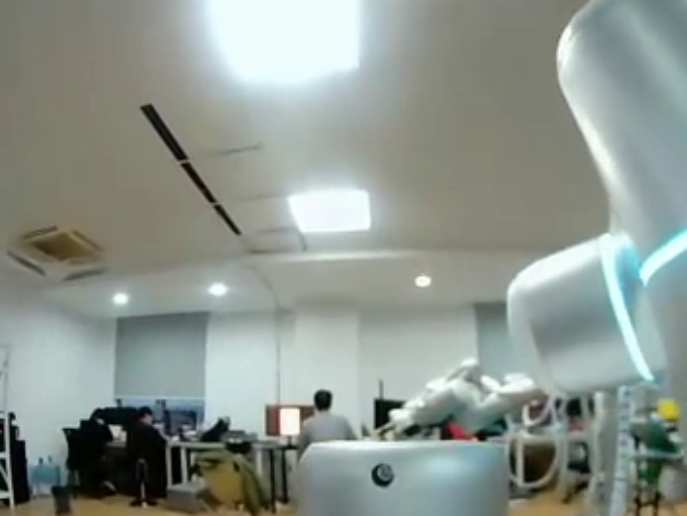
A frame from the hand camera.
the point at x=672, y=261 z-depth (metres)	0.096
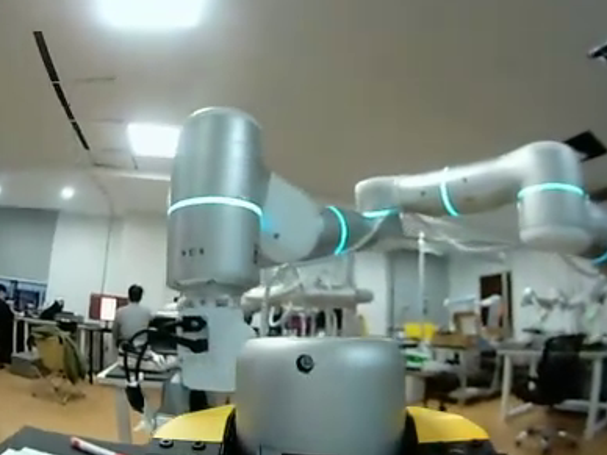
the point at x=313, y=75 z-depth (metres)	2.197
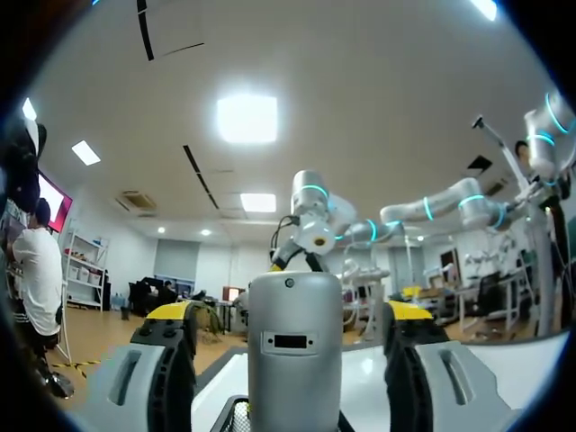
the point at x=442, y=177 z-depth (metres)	2.485
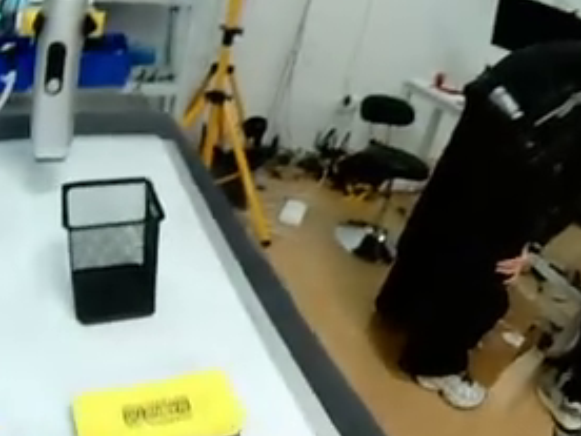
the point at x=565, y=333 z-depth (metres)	1.547
